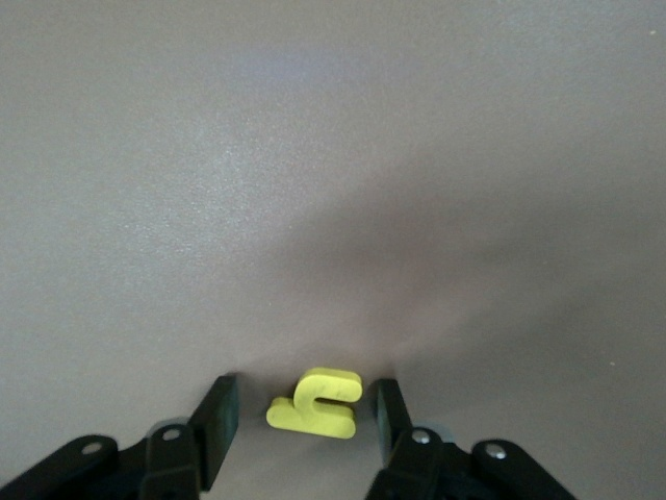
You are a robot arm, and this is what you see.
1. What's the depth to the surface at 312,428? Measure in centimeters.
approximately 14.9 cm
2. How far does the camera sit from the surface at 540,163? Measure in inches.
approximately 5.7 in
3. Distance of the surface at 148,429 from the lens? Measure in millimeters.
approximately 161 mm
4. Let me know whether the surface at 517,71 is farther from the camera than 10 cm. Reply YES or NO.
YES
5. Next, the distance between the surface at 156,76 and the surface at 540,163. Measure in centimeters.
approximately 14.4 cm
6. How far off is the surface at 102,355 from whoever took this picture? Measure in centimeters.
approximately 15.9 cm
